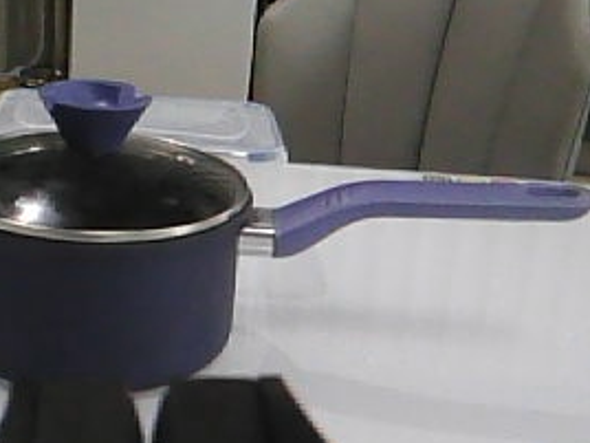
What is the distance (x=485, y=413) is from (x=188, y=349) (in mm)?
155

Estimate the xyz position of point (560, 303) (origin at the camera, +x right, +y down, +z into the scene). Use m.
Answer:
(0.164, 0.050, 0.722)

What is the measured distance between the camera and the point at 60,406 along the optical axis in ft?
0.34

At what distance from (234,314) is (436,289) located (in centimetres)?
14.5

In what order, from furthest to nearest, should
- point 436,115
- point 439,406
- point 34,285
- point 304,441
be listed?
point 436,115 > point 439,406 > point 34,285 > point 304,441

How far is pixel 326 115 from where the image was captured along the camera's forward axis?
1.66m

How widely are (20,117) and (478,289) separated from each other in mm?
323

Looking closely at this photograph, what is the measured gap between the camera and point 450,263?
0.77 m

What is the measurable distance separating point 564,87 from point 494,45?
0.16 m

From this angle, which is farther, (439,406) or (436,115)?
(436,115)

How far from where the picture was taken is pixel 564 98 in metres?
1.45

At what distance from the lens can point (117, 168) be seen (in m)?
0.57

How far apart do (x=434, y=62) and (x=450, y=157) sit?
0.469 feet

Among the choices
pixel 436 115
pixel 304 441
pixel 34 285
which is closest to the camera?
pixel 304 441

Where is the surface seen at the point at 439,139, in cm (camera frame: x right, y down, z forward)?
(21.0, -12.1, 165.2)

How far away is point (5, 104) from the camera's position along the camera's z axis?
29.44 inches

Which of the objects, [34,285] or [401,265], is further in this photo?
[401,265]

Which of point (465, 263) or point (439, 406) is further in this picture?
point (465, 263)

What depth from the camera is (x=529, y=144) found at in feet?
4.94

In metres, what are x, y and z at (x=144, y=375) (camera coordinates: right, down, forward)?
(-0.074, 0.077, 0.537)

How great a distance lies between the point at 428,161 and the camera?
1.67 metres

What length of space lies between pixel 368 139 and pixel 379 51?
0.439 ft

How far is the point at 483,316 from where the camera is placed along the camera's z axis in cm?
69.1
